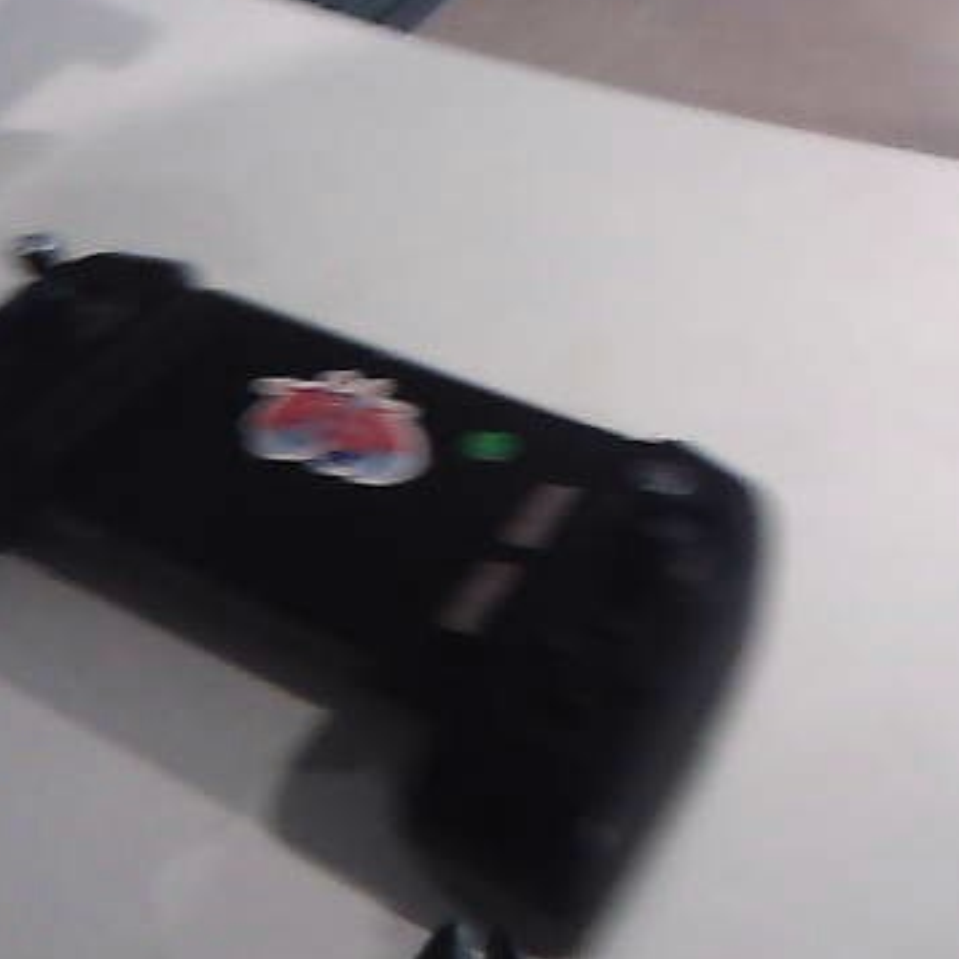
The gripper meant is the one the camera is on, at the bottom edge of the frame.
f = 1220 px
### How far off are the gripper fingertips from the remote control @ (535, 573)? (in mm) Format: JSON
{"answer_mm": 162}

